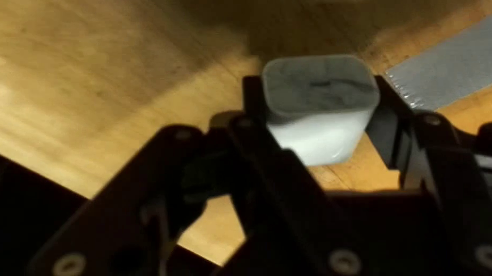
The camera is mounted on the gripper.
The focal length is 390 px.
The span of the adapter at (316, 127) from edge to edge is 4 cm.
